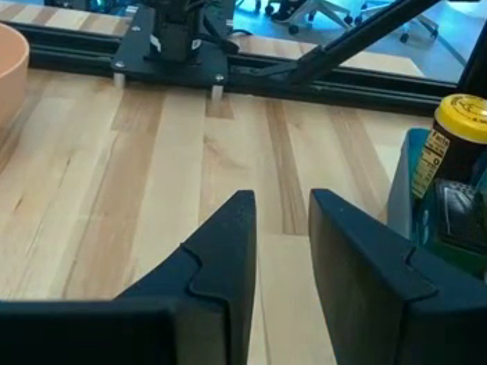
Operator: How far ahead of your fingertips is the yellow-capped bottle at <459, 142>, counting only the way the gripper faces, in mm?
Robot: 198 millimeters.
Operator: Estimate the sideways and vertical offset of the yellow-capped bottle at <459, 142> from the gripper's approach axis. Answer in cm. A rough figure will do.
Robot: The in-plane displacement from the gripper axis to the yellow-capped bottle at <459, 142> amounts to 14 centimeters right and 6 centimeters down.
